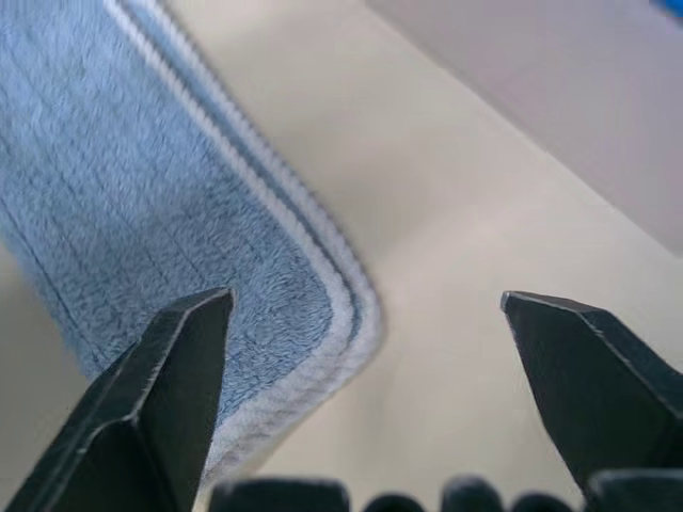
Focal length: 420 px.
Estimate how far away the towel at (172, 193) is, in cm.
17.4
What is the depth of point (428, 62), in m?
0.23
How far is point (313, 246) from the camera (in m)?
0.18
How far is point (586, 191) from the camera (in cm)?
20.7
